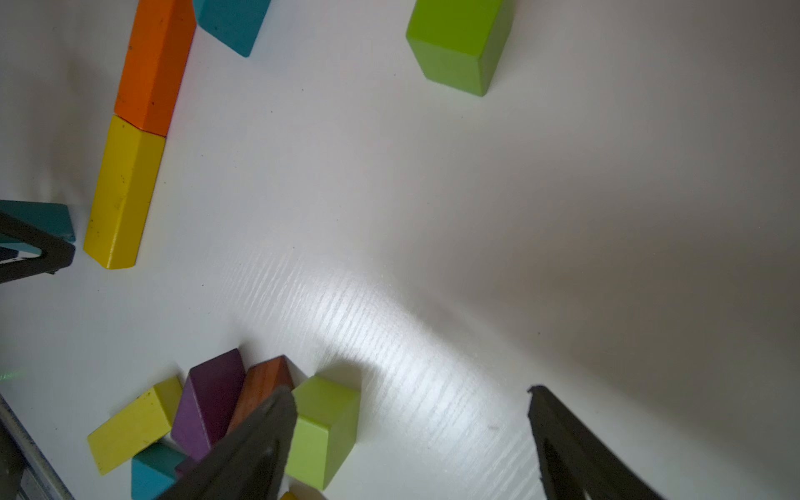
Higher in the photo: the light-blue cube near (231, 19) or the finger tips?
The light-blue cube near (231, 19) is higher in the photo.
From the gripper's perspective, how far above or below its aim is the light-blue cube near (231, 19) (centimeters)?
The light-blue cube near (231, 19) is 12 centimeters up.
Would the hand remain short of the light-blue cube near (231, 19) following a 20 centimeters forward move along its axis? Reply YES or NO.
NO
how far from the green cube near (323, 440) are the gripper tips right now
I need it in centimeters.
That's about 5 centimeters.
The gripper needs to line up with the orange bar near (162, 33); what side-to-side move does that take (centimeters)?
14 centimeters left, roughly.
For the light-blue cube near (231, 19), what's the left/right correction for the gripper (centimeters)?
I'd say 9 centimeters left.
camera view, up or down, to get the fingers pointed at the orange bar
Up, in the image.
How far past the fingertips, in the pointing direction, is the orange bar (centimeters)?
About 13 centimeters along the axis.
